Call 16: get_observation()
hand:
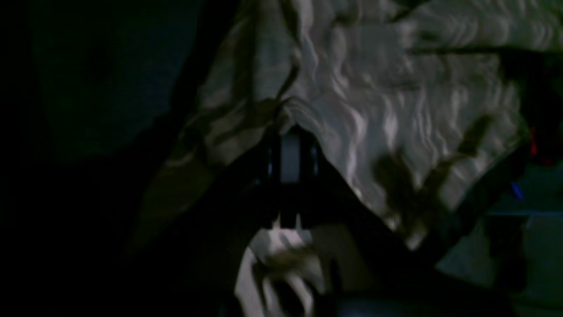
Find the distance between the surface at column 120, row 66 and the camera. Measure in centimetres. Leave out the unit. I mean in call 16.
14.8
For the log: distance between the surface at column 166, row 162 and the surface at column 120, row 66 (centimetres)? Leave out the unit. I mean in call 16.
6.6
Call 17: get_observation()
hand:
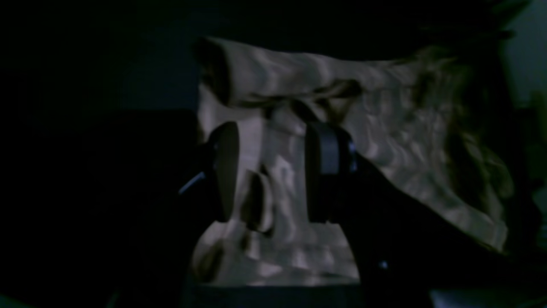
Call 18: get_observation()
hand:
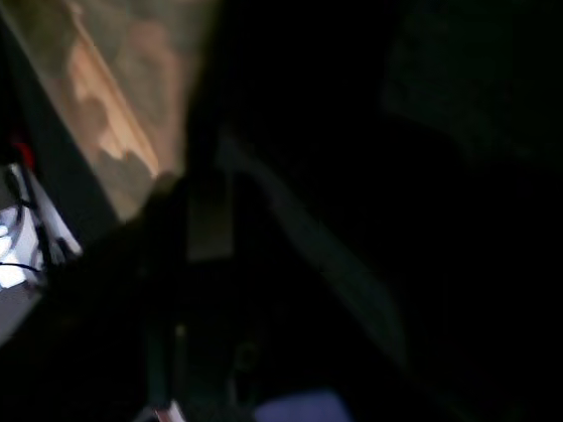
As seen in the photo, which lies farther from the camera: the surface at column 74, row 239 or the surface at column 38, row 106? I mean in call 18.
surface at column 74, row 239
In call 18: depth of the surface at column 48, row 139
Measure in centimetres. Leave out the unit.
47.7
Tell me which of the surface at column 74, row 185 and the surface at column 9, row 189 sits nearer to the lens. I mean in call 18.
surface at column 74, row 185
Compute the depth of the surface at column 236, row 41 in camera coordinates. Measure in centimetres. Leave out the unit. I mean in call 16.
17.0
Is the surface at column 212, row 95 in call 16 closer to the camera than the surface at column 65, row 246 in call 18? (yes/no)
yes
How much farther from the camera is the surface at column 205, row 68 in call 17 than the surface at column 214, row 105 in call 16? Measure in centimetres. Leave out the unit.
3.9
